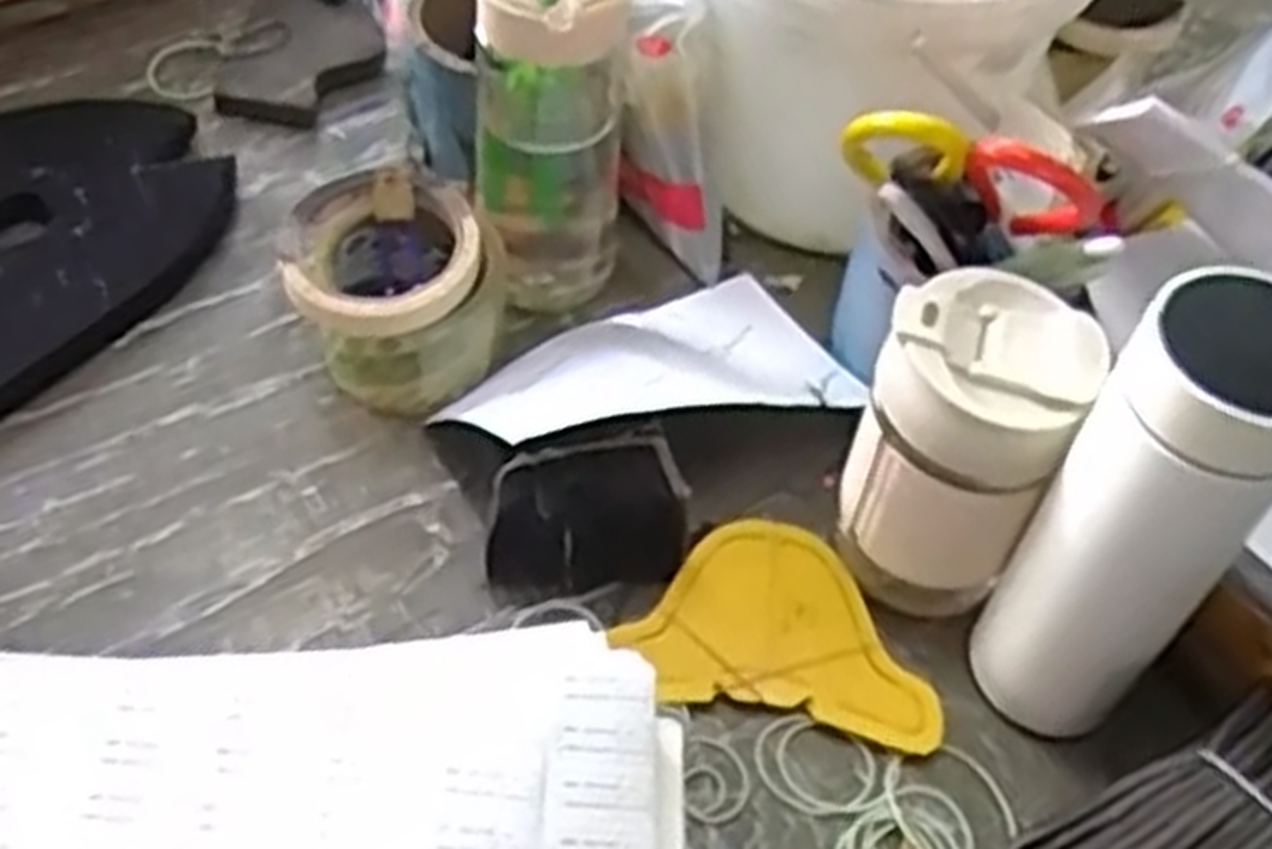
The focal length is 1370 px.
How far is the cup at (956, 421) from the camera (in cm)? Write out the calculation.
Opposite edges: (1034, 283), (875, 600)
True size ≈ 14.9 cm
Apparent size = √((1034 − 875)² + (600 − 283)²) = 355 px
Depth = focal length × true size ÷ apparent size = 1370 × 14.9 ÷ 355 = 57.5 cm
